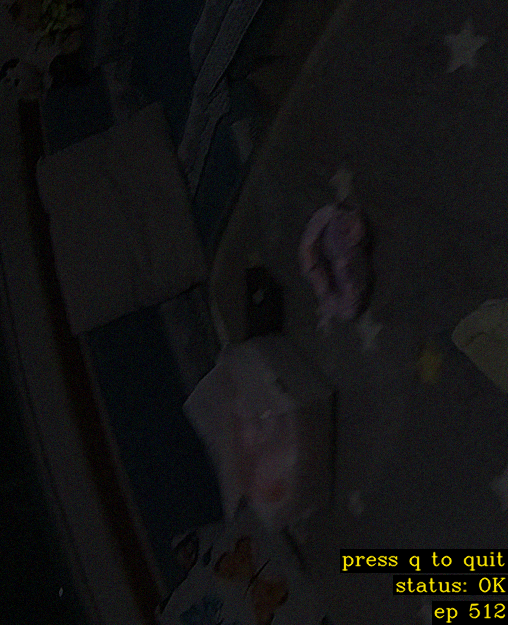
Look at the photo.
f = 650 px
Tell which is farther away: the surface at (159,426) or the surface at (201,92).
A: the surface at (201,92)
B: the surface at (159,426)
B
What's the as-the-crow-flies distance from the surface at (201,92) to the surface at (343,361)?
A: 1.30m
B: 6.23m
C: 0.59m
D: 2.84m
A
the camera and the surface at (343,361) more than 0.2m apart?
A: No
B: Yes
B
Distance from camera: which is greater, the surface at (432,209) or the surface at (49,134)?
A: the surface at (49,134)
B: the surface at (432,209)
A
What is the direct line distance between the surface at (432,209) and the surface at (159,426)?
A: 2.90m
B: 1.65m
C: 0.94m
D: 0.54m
B
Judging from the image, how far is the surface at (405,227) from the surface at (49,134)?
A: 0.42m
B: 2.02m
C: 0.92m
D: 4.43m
B
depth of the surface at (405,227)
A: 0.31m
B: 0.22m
A
